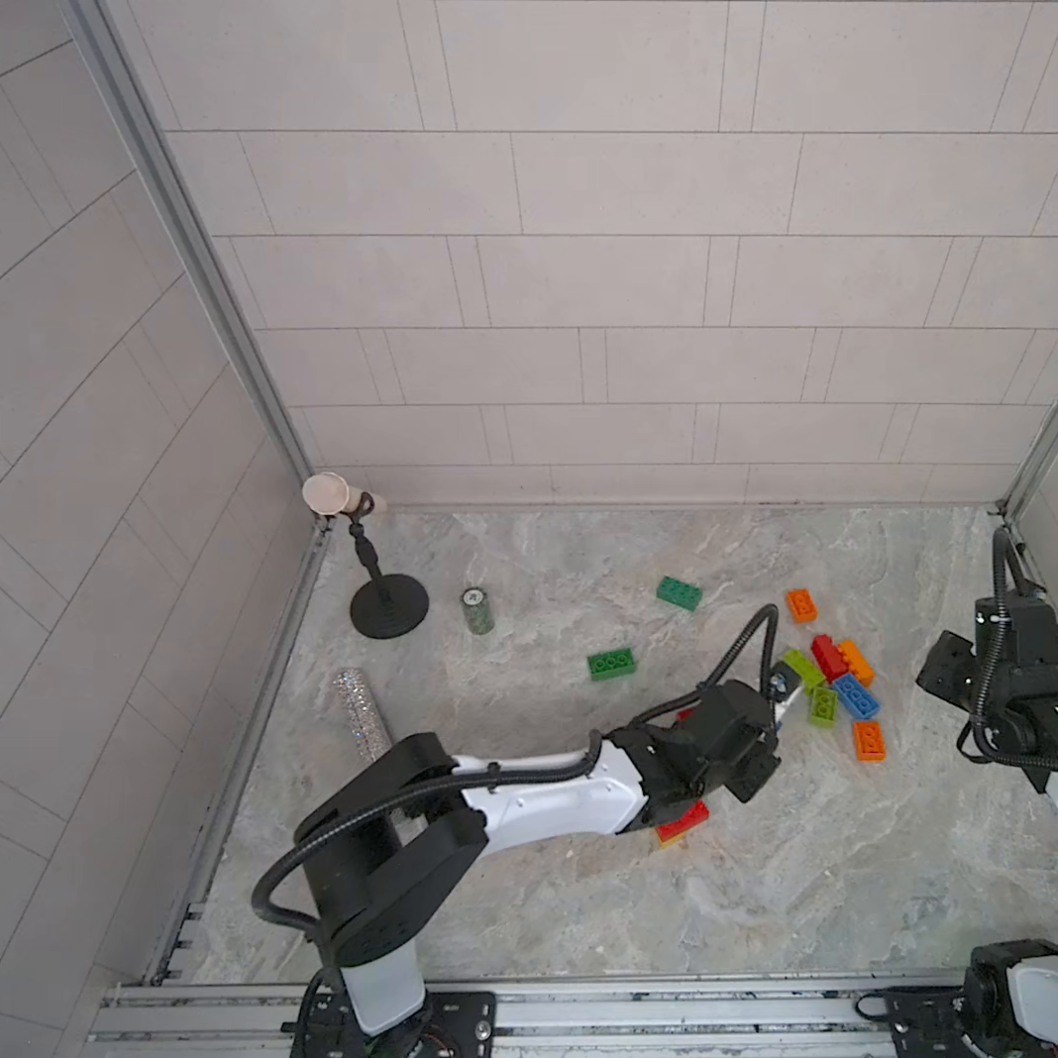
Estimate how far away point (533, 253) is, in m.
0.917
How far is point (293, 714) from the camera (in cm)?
96.8
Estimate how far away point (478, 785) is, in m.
0.492
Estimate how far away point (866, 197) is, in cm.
87.3
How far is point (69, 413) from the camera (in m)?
0.722
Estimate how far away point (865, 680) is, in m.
0.983
